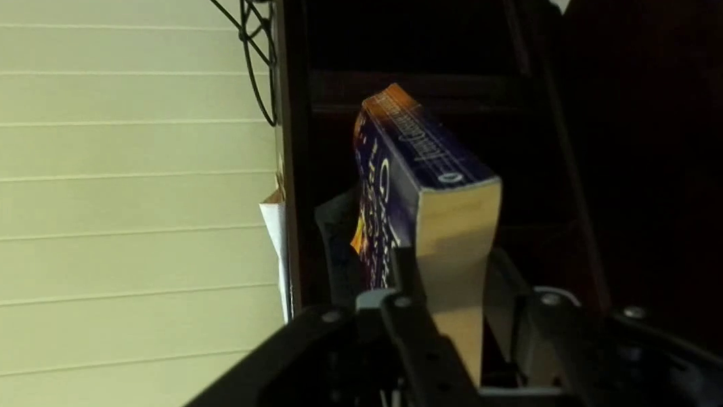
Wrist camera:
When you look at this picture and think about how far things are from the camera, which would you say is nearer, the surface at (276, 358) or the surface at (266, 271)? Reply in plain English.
The surface at (276, 358) sits closer.
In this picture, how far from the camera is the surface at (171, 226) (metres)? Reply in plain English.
0.663 m from the camera.
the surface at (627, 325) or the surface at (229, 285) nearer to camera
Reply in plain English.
That would be the surface at (627, 325).
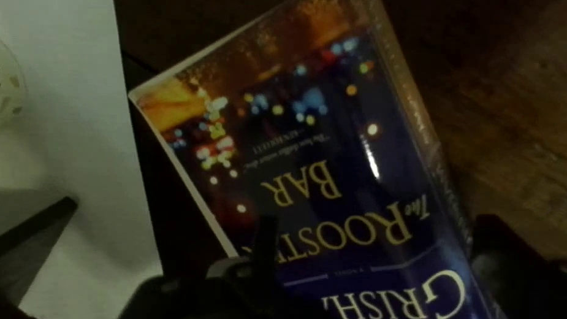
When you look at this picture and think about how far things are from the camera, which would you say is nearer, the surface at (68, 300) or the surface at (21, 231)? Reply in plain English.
The surface at (21, 231) sits closer.
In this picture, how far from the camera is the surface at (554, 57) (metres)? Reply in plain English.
0.167 m from the camera.
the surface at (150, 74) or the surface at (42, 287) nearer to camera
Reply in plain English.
That would be the surface at (150, 74).
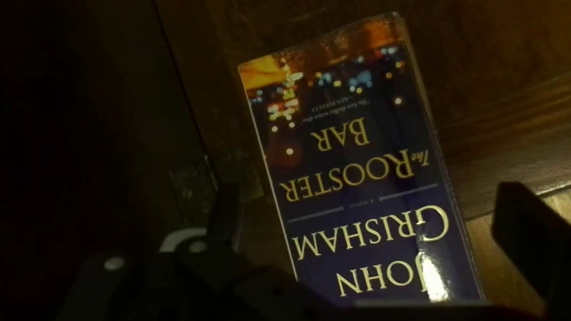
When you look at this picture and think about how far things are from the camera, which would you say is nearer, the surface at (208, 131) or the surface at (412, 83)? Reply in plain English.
The surface at (412, 83) sits closer.
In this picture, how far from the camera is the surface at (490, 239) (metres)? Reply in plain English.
0.301 m from the camera.
